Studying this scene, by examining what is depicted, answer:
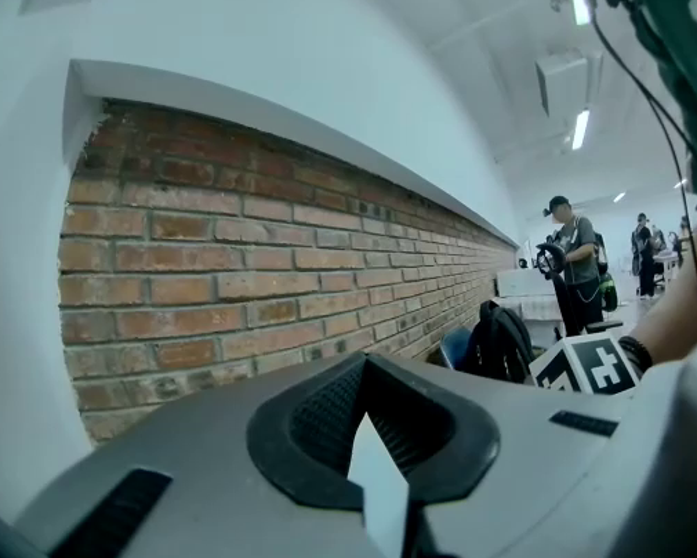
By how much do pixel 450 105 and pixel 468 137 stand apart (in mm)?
349

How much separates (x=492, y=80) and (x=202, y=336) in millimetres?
3159

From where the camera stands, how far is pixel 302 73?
1.104 feet

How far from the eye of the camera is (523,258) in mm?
3441

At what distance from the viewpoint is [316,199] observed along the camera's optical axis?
0.538 metres

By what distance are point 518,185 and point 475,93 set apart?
286.6 cm

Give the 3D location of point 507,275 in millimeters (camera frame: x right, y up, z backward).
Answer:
(1512, 3, -1686)

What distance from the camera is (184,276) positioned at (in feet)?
1.091

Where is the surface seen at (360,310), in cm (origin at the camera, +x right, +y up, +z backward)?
(3.6, -9.2, -61.2)

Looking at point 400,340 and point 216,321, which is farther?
point 400,340

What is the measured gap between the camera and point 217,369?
1.172ft

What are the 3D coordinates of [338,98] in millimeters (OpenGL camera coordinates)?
(-30, 444, -407)

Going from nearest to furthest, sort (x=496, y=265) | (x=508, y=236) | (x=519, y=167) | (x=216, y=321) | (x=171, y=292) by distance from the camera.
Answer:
(x=171, y=292)
(x=216, y=321)
(x=496, y=265)
(x=508, y=236)
(x=519, y=167)

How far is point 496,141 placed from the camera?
2.439m

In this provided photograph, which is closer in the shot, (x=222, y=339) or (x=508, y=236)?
(x=222, y=339)

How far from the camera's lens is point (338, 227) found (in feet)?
1.912

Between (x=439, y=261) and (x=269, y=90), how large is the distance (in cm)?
97.3

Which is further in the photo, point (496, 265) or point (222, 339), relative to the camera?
point (496, 265)

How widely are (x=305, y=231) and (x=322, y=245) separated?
5.8 centimetres

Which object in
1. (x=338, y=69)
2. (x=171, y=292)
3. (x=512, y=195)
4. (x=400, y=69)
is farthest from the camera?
(x=512, y=195)

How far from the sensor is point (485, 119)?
2036 mm

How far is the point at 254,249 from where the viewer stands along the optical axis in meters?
0.425

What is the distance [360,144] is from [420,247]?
0.548 meters
